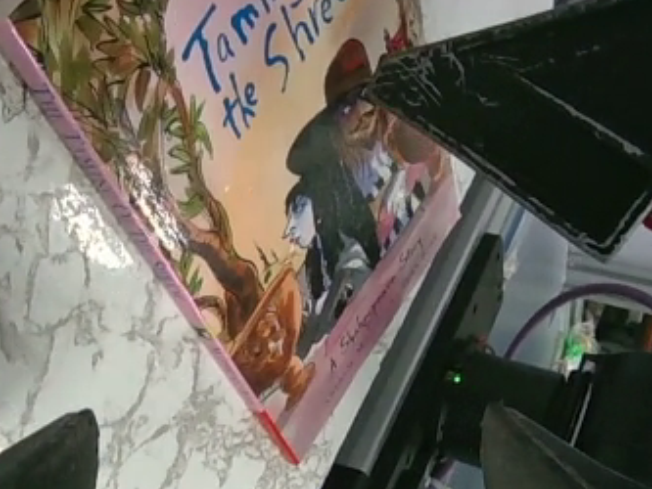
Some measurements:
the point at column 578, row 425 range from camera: 36.3 cm
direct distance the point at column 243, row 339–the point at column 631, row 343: 54.7 cm
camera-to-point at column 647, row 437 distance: 34.4 cm
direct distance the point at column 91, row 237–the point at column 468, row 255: 30.5 cm
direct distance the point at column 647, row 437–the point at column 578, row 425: 3.1 cm
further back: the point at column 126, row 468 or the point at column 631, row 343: The point at column 631, row 343
